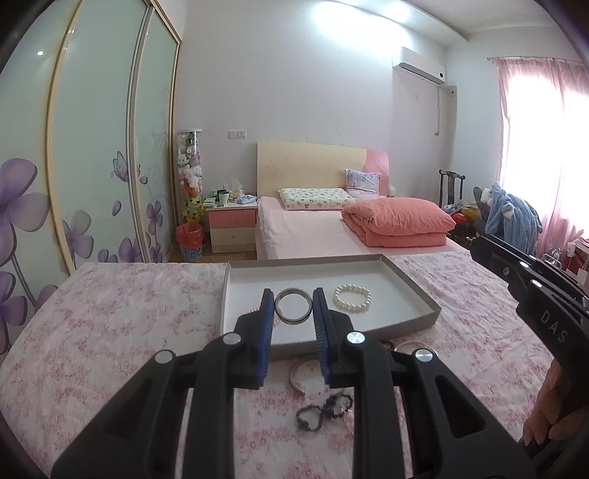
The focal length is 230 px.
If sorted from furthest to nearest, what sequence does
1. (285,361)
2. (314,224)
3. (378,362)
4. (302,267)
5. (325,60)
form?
1. (325,60)
2. (314,224)
3. (302,267)
4. (285,361)
5. (378,362)

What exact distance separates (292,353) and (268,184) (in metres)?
2.065

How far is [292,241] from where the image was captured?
1.344 metres

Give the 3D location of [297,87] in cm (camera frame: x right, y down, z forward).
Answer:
(4.2, -155.9, 192.4)

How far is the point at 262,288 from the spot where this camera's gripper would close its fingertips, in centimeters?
27.0

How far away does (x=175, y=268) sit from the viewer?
432 millimetres

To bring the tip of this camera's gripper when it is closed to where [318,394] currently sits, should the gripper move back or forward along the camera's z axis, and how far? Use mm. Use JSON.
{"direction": "forward", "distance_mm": 75}

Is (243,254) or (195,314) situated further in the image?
(243,254)

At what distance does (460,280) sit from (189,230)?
2.029 meters

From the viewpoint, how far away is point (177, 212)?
210.6 cm

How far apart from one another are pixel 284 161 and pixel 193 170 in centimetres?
88.9

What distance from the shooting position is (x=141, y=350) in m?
0.229

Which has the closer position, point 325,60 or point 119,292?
point 119,292

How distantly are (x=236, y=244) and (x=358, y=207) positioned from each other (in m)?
1.157

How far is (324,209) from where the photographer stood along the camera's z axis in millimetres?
1921

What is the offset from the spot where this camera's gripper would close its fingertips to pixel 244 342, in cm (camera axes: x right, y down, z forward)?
(-1.7, 0.1, -5.7)

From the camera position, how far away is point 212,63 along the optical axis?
5.407 feet

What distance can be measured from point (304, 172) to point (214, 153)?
3.036ft

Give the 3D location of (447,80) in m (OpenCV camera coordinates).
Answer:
(2.230, -2.310, 2.070)

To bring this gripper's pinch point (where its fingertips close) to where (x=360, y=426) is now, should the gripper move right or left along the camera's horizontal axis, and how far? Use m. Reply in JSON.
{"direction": "right", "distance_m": 0.017}

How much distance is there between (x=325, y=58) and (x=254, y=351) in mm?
2674

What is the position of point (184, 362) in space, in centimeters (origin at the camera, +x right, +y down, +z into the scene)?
(-3.8, 4.2, 6.4)

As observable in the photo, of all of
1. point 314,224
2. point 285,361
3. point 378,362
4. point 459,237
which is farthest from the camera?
point 459,237

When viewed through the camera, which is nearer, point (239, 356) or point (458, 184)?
point (239, 356)

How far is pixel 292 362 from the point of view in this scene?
0.815 ft

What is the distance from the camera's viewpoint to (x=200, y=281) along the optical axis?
1.312ft

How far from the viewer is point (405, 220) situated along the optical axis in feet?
4.100
